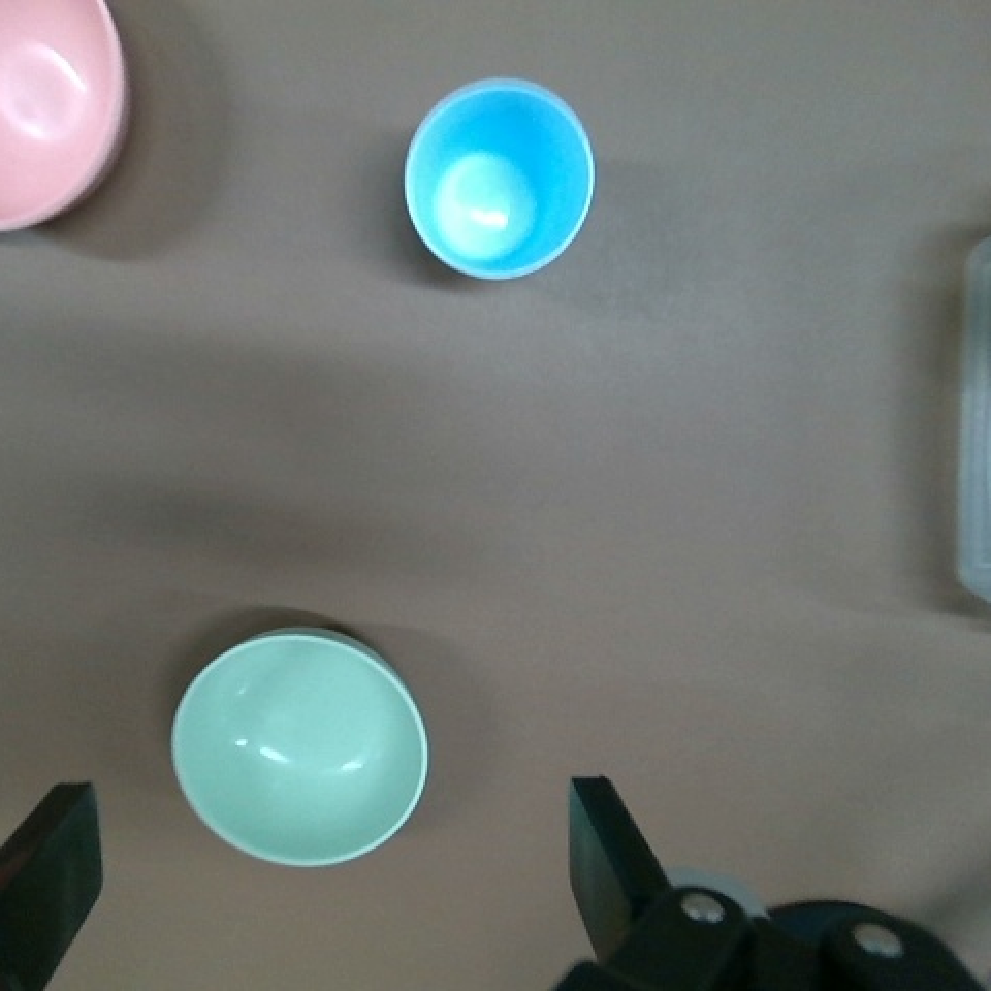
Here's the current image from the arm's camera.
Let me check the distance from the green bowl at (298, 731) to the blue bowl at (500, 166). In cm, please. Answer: about 32 centimeters
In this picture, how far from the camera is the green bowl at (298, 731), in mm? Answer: about 461 millimeters
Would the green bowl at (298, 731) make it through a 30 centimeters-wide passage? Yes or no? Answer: yes
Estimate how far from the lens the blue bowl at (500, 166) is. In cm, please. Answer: about 39 centimeters
